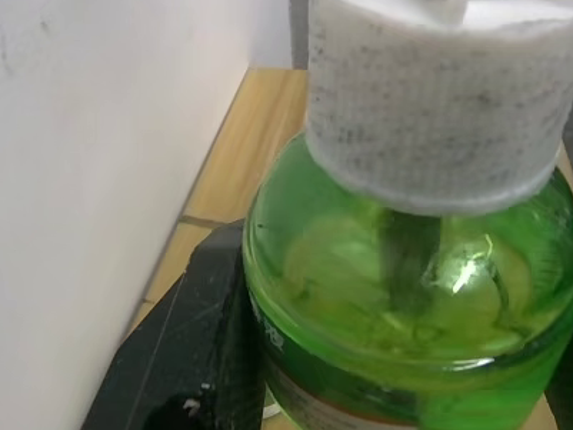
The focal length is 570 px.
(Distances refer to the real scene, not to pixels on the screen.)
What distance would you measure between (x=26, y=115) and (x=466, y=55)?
0.775 ft

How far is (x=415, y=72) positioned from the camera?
4.9 cm

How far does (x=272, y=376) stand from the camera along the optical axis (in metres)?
0.07

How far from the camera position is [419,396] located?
0.06 meters

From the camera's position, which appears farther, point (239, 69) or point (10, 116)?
point (239, 69)

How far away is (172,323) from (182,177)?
0.36 metres

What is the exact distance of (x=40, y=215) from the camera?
0.26 meters

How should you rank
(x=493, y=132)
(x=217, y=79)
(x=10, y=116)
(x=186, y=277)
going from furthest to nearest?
1. (x=217, y=79)
2. (x=10, y=116)
3. (x=186, y=277)
4. (x=493, y=132)

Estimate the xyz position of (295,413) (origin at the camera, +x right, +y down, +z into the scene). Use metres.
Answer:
(0.001, 0.025, 0.073)

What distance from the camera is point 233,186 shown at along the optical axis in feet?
1.44

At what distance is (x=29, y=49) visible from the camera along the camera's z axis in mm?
245

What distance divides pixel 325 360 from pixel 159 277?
1.079ft

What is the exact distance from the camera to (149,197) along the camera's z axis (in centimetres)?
36.8

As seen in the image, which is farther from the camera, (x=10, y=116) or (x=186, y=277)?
(x=10, y=116)

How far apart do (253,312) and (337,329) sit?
0.66 inches

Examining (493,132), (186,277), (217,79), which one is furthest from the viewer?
(217,79)

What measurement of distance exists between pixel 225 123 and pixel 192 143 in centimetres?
7.3

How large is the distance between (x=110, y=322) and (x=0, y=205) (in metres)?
0.11

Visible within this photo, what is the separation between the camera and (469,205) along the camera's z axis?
5.4 centimetres

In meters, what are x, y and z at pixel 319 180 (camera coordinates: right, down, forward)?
(0.004, -0.004, 0.062)

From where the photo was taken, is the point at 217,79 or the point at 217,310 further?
the point at 217,79

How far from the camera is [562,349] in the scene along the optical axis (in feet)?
0.21

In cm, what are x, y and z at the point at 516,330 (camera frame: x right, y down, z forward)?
(2.5, 1.3, 6.0)
